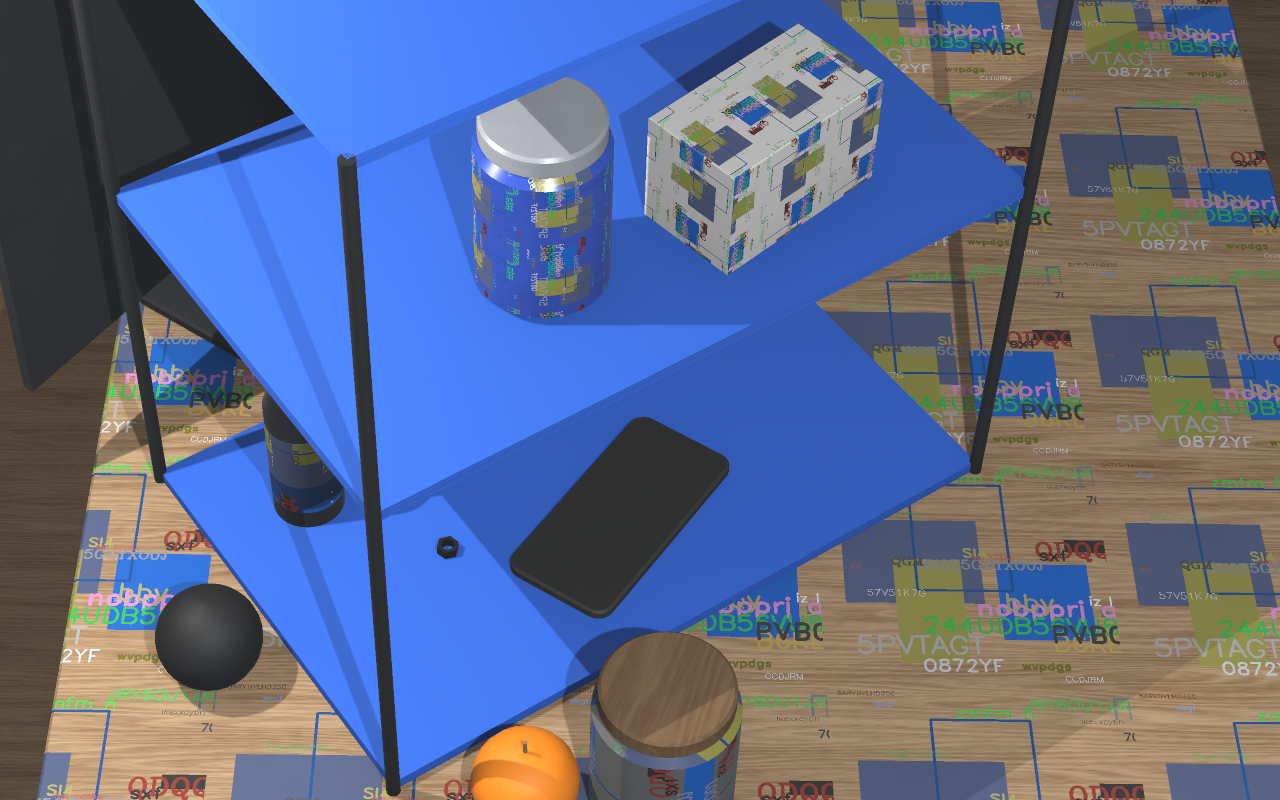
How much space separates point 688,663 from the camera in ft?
4.98

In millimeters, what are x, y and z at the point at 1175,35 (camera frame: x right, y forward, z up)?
(429, 2084, 292)

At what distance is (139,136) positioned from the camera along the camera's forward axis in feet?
5.38

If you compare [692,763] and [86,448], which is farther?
[86,448]

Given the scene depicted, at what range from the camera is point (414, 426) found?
1.43 metres

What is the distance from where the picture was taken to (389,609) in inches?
65.75

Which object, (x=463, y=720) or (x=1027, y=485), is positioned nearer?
(x=463, y=720)

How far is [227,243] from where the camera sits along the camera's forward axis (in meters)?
1.52

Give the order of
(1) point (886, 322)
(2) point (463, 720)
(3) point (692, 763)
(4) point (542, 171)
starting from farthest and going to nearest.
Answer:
1. (1) point (886, 322)
2. (2) point (463, 720)
3. (3) point (692, 763)
4. (4) point (542, 171)

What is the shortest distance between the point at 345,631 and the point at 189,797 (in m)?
0.15

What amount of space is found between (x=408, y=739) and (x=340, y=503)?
0.19m

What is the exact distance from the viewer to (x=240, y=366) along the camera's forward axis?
1.82 metres

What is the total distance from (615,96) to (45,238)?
14.29 inches

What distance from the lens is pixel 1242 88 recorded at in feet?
6.70

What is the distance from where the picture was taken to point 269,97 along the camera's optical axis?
1.75 metres

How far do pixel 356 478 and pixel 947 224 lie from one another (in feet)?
1.29

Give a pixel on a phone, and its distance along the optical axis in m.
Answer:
(619, 517), 1.716 m

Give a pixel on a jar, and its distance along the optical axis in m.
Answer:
[665, 722], 1.491 m

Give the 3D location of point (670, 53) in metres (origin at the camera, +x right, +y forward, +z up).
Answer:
(0.019, 1.645, 0.219)
